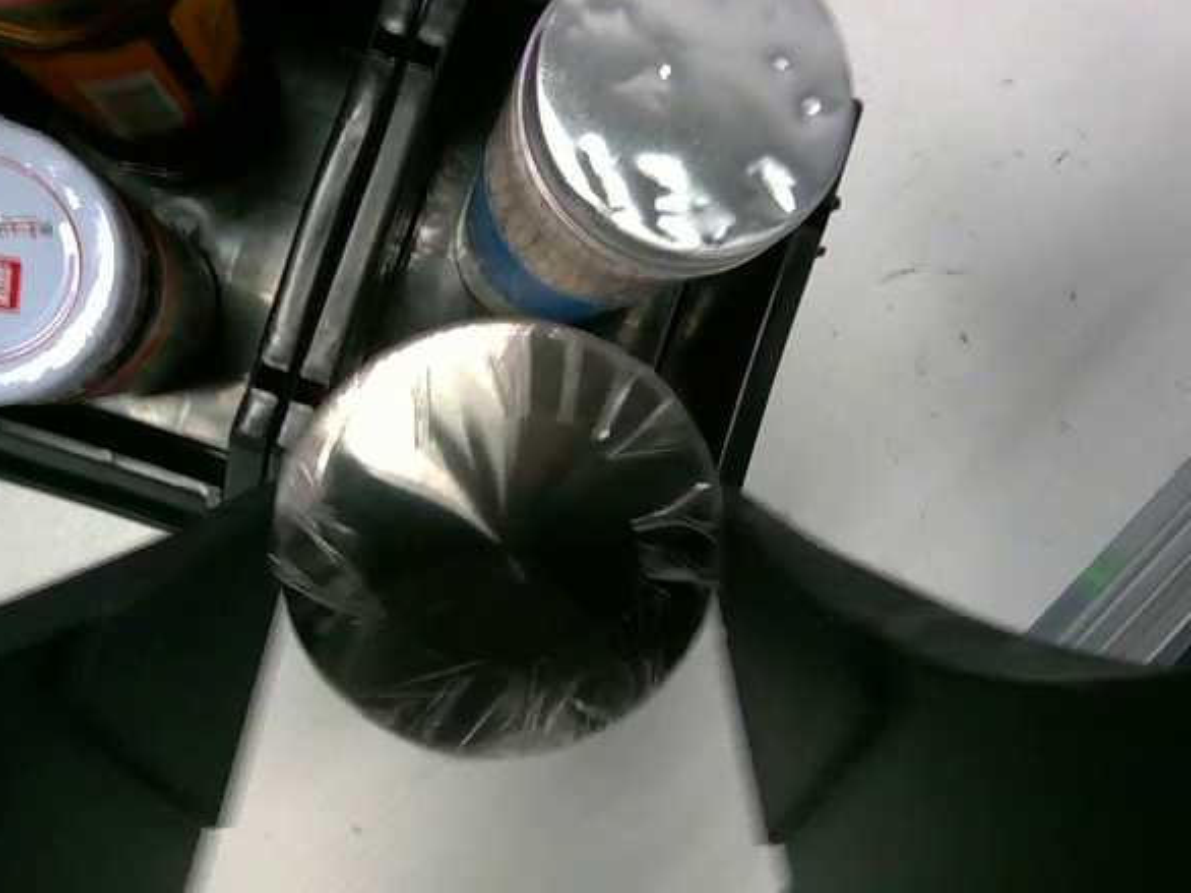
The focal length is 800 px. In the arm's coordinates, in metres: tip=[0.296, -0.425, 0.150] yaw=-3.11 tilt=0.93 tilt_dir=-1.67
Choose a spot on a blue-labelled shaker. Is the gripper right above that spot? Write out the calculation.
Blue-labelled shaker: pixel (673, 100)
Spot straight below the gripper: (496, 502)
Error right in the picture ≈ 0.026 m
Error up in the picture ≈ 0.068 m
Picture right, in the arm's axes = (cos(yaw), sin(yaw)) = (cos(-3.11), sin(-3.11)) = (-1.000, -0.032)
Picture up, in the arm's axes = (-sin(yaw), cos(yaw)) = (0.032, -1.000)
Move = error right × picture right + error up × picture up = 0.026 × (-1.000, -0.032) + 0.068 × (0.032, -1.000) = (-0.024, -0.069) m
Goal = tip + move = (0.296, -0.425) + (-0.024, -0.069) = (0.272, -0.494) m
Distance to move = √((-0.024)² + (-0.069)²) = 0.073 m
Lined up (within 0.02 m)? 0.073 ≥ 0.02, so no
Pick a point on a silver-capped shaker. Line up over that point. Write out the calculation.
Silver-capped shaker: pixel (496, 527)
Spot straight below the gripper: (496, 502)
Error right in the picture ≈ -0.004 m
Error up in the picture ≈ -0.001 m
Picture right, in the arm's axes = (cos(yaw), sin(yaw)) = (cos(-3.11), sin(-3.11)) = (-1.000, -0.032)
Picture up, in the arm's axes = (-sin(yaw), cos(yaw)) = (0.032, -1.000)
Move = error right × picture right + error up × picture up = -0.004 × (-1.000, -0.032) + (-0.001) × (0.032, -1.000) = (0.004, 0.001) m
Goal = tip + move = (0.296, -0.425) + (0.004, 0.001) = (0.300, -0.424) m
Distance to move = √(0.004² + 0.001²) = 0.004 m
Lined up before moving (within 0.02 m)? 0.004 < 0.02, so yes
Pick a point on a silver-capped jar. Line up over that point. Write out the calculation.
Silver-capped jar: pixel (3, 253)
Spot straight below the gripper: (496, 502)
Error right in the picture ≈ -0.101 m
Error up in the picture ≈ 0.051 m
Picture right, in the arm's axes = (cos(yaw), sin(yaw)) = (cos(-3.11), sin(-3.11)) = (-1.000, -0.032)
Picture up, in the arm's axes = (-sin(yaw), cos(yaw)) = (0.032, -1.000)
Move = error right × picture right + error up × picture up = -0.101 × (-1.000, -0.032) + 0.051 × (0.032, -1.000) = (0.103, -0.048) m
Goal = tip + move = (0.296, -0.425) + (0.103, -0.048) = (0.399, -0.473) m
Distance to move = √(0.103² + (-0.048)²) = 0.114 m
Lined up before moving (within 0.02 m)? 0.114 ≥ 0.02, so no
